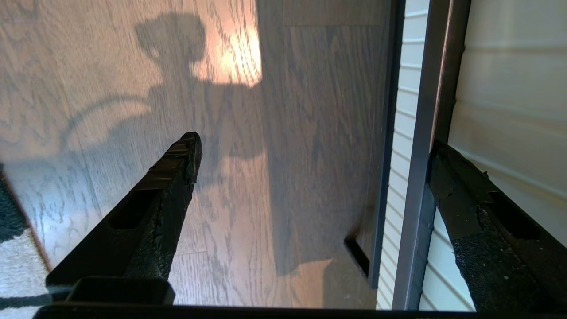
Question: From pixel [44, 56], how far is pixel [212, 25] in cm?
Answer: 18.9 centimeters

Question: If you measured from the camera, would pixel [263, 202] or pixel [44, 56] be closer?
Answer: Pixel [44, 56]

Question: Which would the camera see as farther away: pixel [226, 270] or pixel [362, 302]?
Answer: Pixel [362, 302]

Question: Is pixel [212, 25] more in the foreground than pixel [240, 220]?
Answer: Yep

Question: Find the distance between pixel [152, 110] and the camera. I need it in cm.
Answer: 35.7 centimeters

Question: How far do you reckon pixel [240, 220] is from pixel [152, 110] in cm?
Answer: 20.1 centimeters

